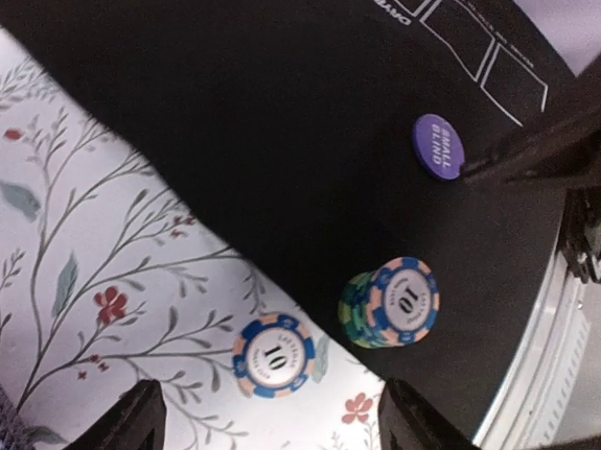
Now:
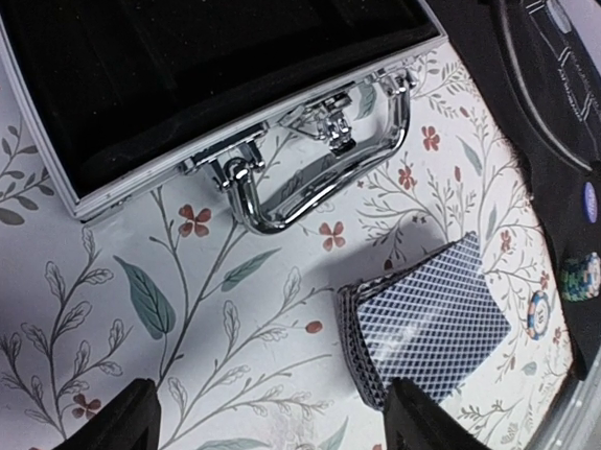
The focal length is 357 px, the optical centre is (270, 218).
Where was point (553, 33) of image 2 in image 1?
out of view
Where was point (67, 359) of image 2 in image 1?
out of view
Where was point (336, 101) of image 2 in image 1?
out of view
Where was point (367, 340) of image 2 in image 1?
out of view
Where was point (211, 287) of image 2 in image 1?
out of view
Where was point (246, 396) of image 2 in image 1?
out of view
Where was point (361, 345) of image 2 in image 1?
out of view
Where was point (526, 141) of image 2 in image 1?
[180, 110]
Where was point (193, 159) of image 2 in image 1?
out of view
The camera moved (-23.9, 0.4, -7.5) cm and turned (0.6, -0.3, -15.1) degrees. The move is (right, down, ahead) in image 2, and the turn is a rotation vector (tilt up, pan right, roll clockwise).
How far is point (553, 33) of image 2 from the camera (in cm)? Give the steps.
Same point in image 1: out of view, so can't triangulate
Depth by eye ≈ 33.2 cm
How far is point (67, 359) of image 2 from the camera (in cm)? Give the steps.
Same point in image 1: out of view, so can't triangulate
Depth by eye ≈ 11.2 cm
